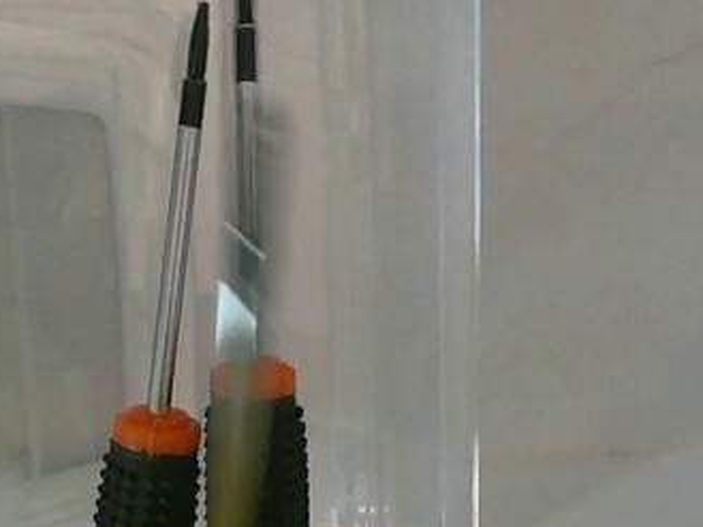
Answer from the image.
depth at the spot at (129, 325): 21 centimeters
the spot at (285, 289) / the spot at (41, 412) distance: 7 centimeters
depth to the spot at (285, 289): 23 centimeters
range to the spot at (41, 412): 21 centimeters
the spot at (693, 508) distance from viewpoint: 29 centimeters
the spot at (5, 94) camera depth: 19 centimeters
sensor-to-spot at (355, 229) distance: 23 centimeters
